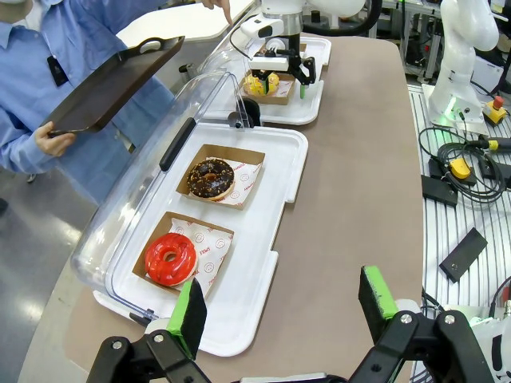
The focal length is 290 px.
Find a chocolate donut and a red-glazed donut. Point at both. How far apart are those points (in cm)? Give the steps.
Chocolate donut: pixel (210, 181), depth ≈ 54.5 cm
Red-glazed donut: pixel (168, 273), depth ≈ 43.8 cm
Difference across the image ≈ 16.1 cm
Depth difference = 54.5 − 43.8 = 10.7 cm
Total distance = √(difference across the image² + depth difference²) = √(16.1² + 10.7²) = 19.3 cm
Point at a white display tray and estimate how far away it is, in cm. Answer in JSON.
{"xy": [236, 297], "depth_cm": 43.3}
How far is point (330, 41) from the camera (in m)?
0.897
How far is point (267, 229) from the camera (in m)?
0.495
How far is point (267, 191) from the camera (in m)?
0.543
